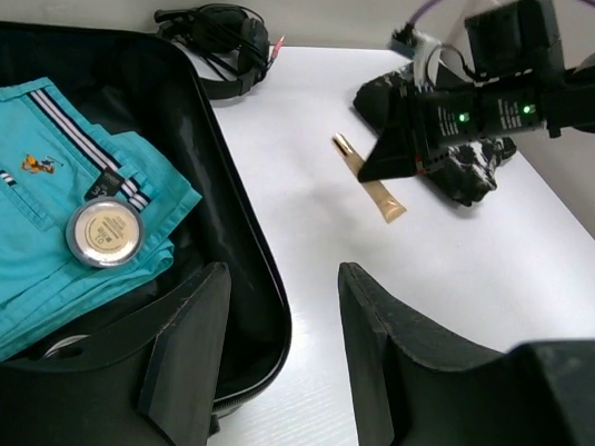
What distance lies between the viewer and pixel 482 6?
91.5 centimetres

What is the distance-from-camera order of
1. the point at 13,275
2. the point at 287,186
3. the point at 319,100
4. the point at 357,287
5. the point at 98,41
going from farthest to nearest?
the point at 319,100 > the point at 287,186 > the point at 98,41 > the point at 13,275 > the point at 357,287

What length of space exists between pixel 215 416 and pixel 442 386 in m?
0.302

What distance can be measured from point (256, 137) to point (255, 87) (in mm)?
113

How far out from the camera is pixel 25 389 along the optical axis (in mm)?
45

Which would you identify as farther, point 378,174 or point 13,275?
point 378,174

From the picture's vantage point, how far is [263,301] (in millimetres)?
369

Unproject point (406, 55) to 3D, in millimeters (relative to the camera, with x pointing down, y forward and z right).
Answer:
(-177, 457, 115)

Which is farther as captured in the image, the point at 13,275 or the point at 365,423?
the point at 13,275

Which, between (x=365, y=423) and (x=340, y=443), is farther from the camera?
(x=340, y=443)

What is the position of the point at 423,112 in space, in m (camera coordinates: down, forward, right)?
(-0.112, 0.442, 0.128)

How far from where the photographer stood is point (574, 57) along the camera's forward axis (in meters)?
0.780

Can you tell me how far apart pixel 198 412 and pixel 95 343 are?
0.038 m

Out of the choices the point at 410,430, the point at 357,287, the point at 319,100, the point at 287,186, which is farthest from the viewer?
the point at 319,100

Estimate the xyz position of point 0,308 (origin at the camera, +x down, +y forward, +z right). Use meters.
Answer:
(0.067, 0.336, -0.231)

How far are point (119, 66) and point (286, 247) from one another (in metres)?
0.288

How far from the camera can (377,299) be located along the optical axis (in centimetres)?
10.5

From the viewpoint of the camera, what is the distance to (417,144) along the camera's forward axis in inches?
17.87

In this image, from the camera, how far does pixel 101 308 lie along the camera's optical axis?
0.387 metres

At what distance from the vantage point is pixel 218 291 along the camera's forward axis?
131mm

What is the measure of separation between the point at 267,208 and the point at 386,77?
1.190 ft

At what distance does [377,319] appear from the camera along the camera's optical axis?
0.301ft

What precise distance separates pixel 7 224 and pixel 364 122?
0.538 m
